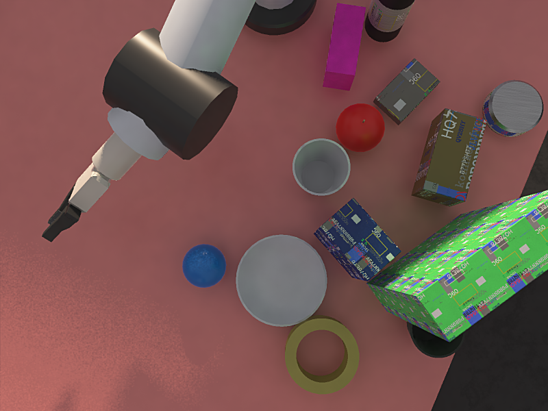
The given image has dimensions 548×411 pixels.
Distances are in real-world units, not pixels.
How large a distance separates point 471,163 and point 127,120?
489mm

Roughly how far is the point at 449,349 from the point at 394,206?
23.1 cm

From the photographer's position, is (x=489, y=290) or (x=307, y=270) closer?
(x=489, y=290)

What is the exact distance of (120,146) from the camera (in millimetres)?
658

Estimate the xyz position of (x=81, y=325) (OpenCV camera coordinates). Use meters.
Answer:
(-0.304, 0.190, 0.858)

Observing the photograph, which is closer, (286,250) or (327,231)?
(327,231)

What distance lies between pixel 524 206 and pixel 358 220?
20.0cm

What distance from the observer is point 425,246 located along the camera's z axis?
2.613ft

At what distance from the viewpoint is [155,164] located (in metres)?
0.882

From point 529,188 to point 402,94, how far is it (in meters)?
0.986

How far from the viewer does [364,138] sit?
32.06 inches

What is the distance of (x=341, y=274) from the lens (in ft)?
2.811

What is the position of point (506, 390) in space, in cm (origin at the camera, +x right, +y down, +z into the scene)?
(68.3, 54.2, 159.3)

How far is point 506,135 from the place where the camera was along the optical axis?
0.861 metres

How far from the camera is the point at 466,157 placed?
79.4cm

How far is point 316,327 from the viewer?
2.631 feet

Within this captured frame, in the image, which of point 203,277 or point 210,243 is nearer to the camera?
point 203,277
